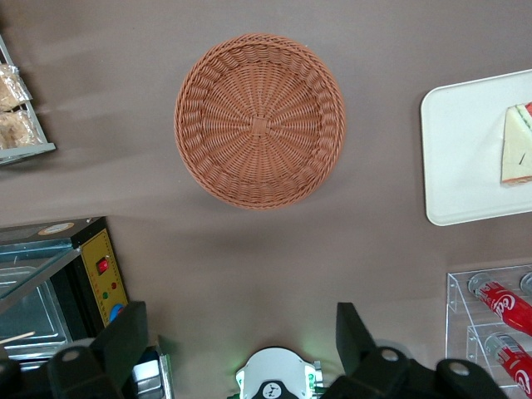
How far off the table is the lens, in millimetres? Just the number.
620
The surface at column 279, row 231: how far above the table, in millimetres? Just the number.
0
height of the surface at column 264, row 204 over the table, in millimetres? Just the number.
55
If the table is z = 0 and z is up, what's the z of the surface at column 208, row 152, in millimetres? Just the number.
16
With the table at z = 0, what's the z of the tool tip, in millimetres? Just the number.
479
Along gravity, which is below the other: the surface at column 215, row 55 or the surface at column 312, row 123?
surface at column 312, row 123
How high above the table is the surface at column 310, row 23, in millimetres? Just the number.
0
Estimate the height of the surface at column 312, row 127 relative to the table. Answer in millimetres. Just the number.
17
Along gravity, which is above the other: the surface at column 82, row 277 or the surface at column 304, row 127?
surface at column 82, row 277
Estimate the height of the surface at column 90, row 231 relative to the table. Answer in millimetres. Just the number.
67
